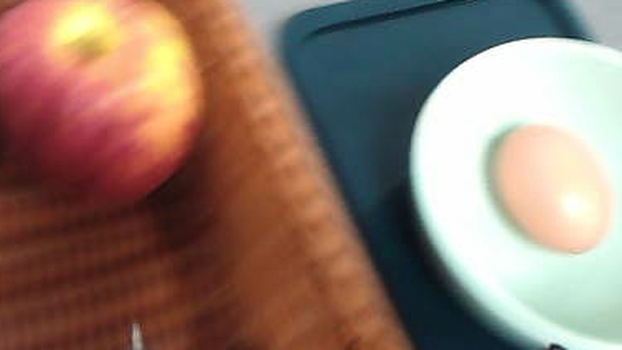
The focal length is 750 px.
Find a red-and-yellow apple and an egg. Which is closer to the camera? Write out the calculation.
Red-and-yellow apple: pixel (88, 68), depth ≈ 24.6 cm
Egg: pixel (550, 179), depth ≈ 32.3 cm
Compare the depths: 24.6 < 32.3
Closer: red-and-yellow apple
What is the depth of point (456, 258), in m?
0.27
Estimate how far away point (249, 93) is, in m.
0.28
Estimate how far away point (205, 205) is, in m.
0.30
